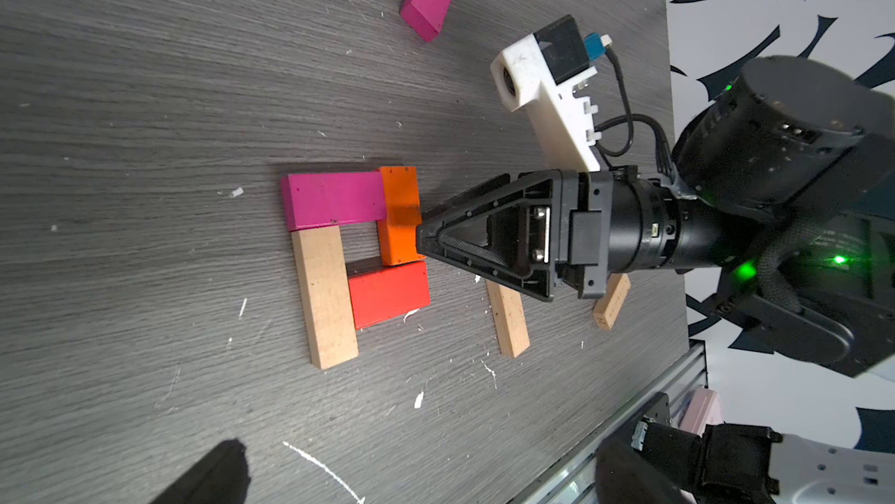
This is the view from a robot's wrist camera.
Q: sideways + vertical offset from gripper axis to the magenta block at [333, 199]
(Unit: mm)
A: Left: 45 mm, up: 22 mm
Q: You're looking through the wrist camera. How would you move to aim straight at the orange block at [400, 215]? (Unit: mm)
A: Left: 7 mm, up: 4 mm
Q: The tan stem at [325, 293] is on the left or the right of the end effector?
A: Left
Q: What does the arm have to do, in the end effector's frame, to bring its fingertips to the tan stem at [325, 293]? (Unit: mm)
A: Left: 49 mm, down: 22 mm, forward: 113 mm
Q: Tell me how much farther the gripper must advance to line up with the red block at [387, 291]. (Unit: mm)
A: 136 mm
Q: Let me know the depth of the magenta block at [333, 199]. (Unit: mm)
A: 209 mm
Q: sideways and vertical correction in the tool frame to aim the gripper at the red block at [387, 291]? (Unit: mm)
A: Left: 15 mm, down: 34 mm
